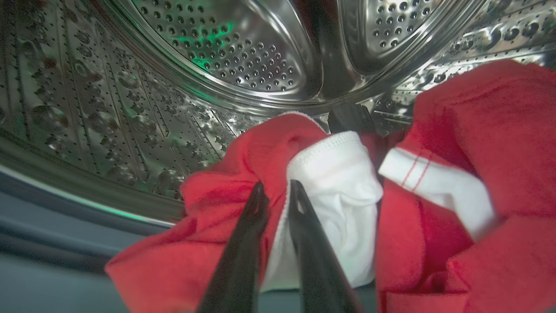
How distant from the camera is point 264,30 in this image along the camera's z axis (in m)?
0.29

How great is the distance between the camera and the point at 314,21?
0.918 feet

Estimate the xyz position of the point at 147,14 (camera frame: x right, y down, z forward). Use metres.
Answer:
(-0.180, -0.211, 0.278)

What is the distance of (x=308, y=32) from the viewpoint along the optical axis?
0.29 meters

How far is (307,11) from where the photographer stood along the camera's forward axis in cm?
27.2

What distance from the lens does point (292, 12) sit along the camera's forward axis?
274mm

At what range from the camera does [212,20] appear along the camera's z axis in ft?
0.94

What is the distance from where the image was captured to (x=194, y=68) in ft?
1.09

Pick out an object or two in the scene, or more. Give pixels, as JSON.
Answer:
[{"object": "steel drum", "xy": [226, 52]}]

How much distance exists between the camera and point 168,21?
28.6 centimetres
